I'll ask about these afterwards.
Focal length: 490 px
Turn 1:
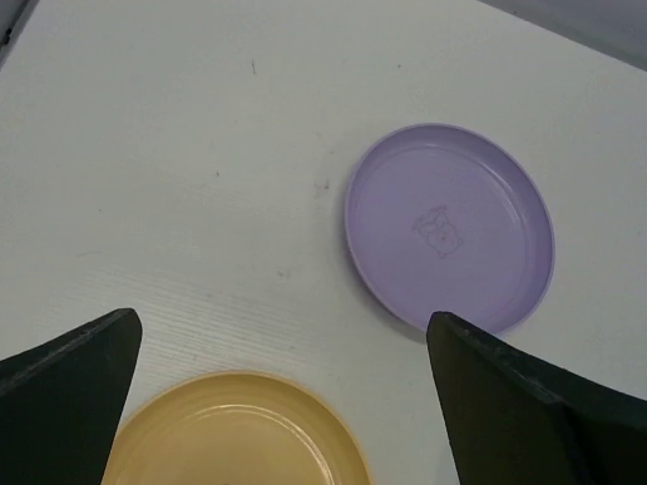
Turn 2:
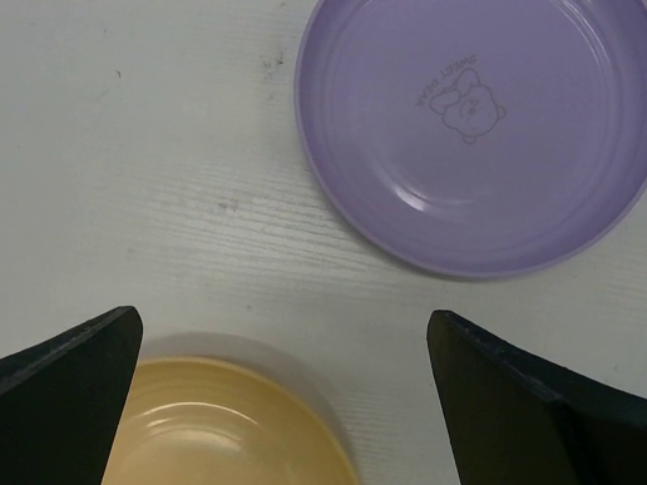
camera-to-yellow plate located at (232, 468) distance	0.266 m
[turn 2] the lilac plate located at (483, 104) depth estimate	0.286 m
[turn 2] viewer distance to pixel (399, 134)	0.285 m
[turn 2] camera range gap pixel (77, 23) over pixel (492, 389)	0.184 m
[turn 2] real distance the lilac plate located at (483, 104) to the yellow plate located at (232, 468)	0.250 m
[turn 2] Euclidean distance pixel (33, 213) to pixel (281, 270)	0.149 m
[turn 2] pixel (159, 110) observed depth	0.284 m
